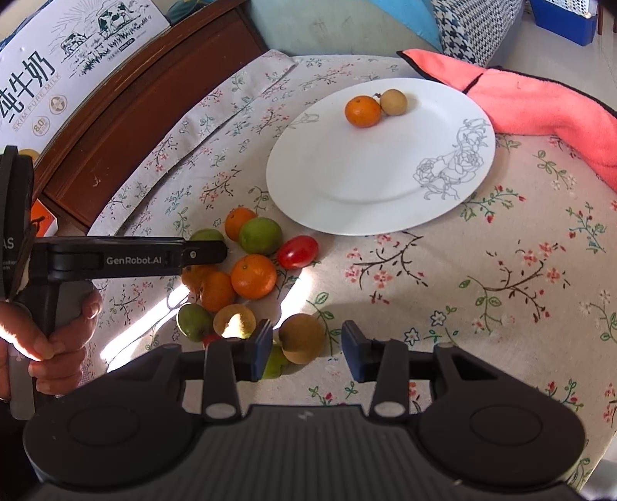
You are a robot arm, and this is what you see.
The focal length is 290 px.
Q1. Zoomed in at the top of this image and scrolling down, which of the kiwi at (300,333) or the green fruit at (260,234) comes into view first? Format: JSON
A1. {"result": "the green fruit"}

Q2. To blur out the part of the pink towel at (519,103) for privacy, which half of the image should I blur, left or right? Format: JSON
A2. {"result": "right"}

